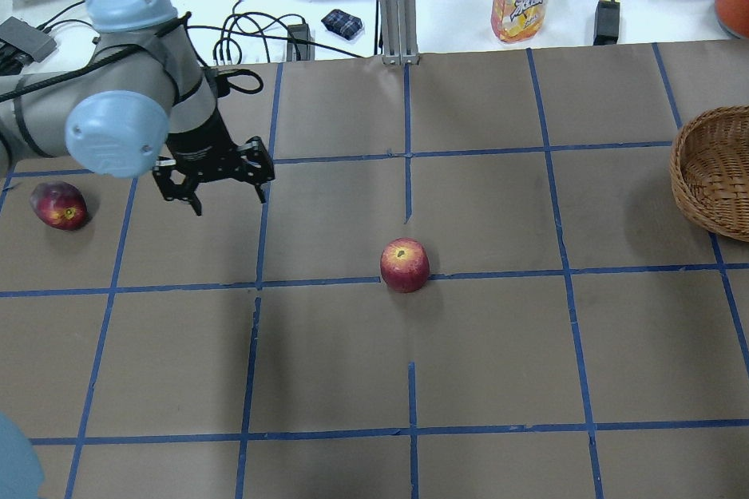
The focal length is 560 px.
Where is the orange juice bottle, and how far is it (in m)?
(511, 21), 1.155 m
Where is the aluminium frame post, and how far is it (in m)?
(398, 17), 0.969 m
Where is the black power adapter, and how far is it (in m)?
(607, 21), 1.157 m
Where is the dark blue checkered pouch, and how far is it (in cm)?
(344, 25), 120.9 cm
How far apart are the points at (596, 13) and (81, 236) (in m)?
1.11
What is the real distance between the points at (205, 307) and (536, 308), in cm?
51.9
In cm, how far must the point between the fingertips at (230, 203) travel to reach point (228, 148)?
12.2
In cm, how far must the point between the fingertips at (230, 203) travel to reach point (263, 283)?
15.6
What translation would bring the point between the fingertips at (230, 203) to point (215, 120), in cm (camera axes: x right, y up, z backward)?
2.5, 7.5, 14.4
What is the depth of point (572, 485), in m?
0.74
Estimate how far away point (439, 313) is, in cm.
85.8
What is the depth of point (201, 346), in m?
0.86
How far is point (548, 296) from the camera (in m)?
0.86
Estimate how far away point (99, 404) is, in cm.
83.0
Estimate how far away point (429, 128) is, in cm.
100.2
